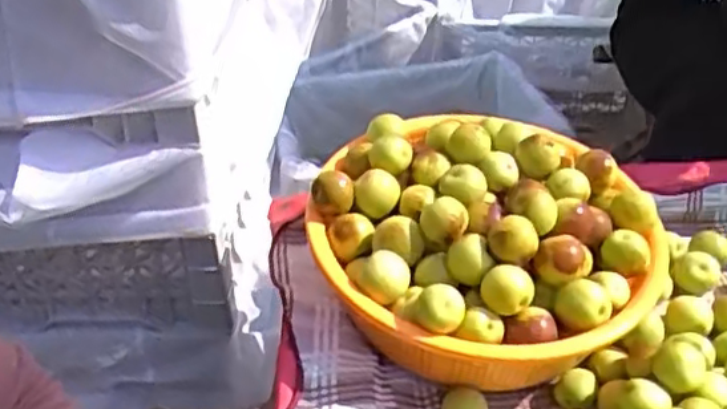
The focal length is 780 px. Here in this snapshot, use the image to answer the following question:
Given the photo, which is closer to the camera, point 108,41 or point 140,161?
point 108,41

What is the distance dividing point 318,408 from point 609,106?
1.217 m

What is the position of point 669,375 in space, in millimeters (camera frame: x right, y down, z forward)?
(207, 116, 530)

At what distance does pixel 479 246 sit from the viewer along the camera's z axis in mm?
547

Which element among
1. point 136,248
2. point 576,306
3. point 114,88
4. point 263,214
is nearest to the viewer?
point 576,306

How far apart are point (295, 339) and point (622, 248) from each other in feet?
0.816

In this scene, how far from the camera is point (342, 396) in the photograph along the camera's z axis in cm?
54.7

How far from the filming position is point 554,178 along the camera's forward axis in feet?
1.976

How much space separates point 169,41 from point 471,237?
28.7 centimetres

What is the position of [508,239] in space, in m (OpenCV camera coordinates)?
(0.098, 0.024, 0.530)

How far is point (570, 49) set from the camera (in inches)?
60.88

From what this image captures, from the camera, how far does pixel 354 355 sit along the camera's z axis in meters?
0.587

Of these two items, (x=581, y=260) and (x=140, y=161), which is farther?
(x=140, y=161)

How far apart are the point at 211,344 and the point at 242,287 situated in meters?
0.095

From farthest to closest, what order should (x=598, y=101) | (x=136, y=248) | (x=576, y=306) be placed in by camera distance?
(x=598, y=101), (x=136, y=248), (x=576, y=306)

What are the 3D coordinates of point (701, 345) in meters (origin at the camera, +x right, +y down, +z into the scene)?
(0.242, 0.102, 0.563)

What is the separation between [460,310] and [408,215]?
3.99 inches

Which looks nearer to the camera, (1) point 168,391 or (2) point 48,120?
(2) point 48,120

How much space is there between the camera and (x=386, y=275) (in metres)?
0.546

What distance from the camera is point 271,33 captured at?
3.494ft

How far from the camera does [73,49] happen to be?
629 mm

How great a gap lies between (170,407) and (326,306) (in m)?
0.355

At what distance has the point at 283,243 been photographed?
68.6 cm
